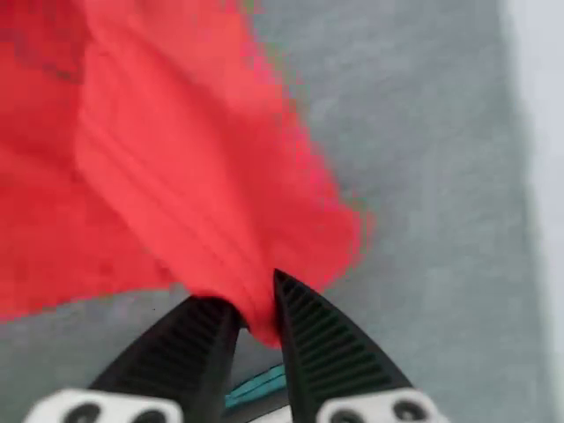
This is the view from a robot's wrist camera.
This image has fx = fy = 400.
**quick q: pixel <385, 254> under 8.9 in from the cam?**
no

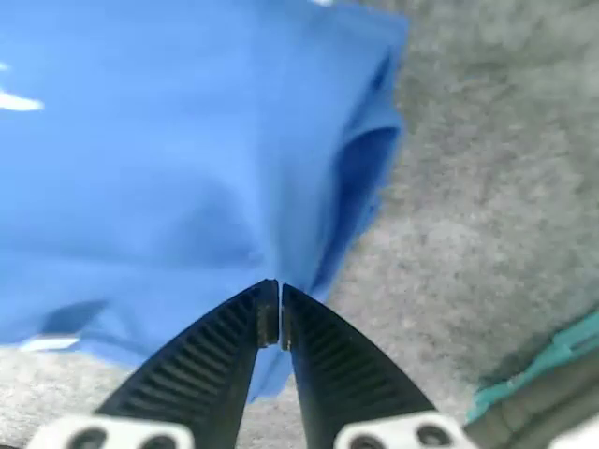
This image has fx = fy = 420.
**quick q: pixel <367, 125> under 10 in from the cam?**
yes

